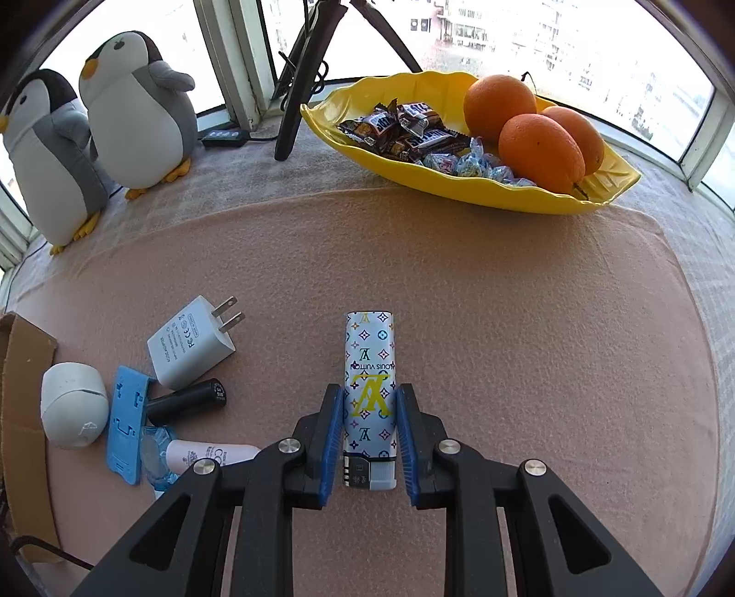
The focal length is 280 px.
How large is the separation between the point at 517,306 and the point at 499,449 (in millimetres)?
83

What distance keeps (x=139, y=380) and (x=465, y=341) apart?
201 mm

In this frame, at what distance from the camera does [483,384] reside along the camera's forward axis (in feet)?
0.45

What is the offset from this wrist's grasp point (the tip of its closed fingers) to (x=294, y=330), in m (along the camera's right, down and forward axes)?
(-0.042, -0.030, 0.025)

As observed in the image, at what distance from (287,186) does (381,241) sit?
0.330 feet

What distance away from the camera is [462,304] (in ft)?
0.51

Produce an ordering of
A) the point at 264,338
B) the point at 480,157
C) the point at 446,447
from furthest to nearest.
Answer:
the point at 480,157 → the point at 264,338 → the point at 446,447

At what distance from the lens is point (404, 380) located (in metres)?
0.14

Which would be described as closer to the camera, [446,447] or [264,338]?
[446,447]

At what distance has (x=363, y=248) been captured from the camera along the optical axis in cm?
17.5

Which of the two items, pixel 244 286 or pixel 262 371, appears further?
pixel 244 286

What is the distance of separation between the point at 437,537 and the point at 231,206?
267 mm

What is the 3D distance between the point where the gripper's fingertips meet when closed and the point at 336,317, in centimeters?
5.0

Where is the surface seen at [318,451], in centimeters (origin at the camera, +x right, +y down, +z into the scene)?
(-1.5, 3.8, 7.5)

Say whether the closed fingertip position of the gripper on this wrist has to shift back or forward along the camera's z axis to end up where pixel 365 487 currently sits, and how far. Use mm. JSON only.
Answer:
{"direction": "back", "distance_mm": 26}

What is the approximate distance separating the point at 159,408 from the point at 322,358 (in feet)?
0.33

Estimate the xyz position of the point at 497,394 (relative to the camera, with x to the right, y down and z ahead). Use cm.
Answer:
(6.7, 3.9, 13.4)

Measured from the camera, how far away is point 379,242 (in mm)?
176

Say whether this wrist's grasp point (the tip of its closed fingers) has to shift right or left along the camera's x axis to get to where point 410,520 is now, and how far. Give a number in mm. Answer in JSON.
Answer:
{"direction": "right", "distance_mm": 19}

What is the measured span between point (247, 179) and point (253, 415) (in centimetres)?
20.0

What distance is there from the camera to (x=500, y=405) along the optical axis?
132 mm

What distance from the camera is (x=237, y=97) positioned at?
0.21 meters

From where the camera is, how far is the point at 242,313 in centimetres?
14.7

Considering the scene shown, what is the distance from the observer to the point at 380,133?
0.600 feet

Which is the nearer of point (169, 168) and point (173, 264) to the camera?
point (173, 264)

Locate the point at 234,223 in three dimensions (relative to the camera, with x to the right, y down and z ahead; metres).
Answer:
(-0.103, -0.073, 0.191)

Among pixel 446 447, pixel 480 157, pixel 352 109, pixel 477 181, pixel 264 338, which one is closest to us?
pixel 446 447
